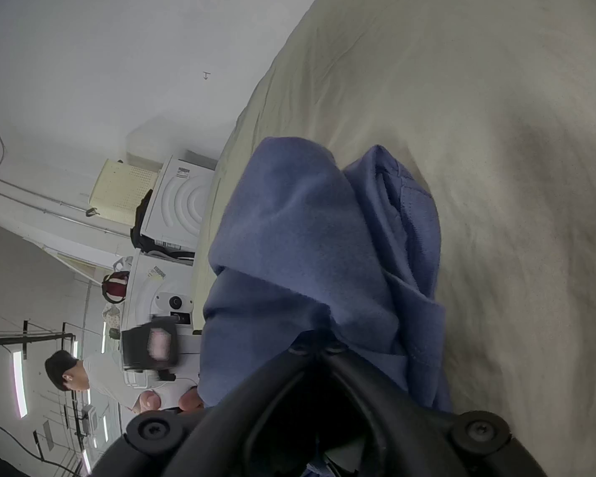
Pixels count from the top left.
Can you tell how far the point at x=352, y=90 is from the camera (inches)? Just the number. 6.2
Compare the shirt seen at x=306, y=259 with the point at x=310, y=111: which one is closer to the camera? shirt seen at x=306, y=259
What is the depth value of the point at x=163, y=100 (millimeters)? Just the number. 1079
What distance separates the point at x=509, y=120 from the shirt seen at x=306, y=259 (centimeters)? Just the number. 9.5
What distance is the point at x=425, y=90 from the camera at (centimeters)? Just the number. 9.5
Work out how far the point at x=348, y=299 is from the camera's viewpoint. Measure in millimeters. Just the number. 79
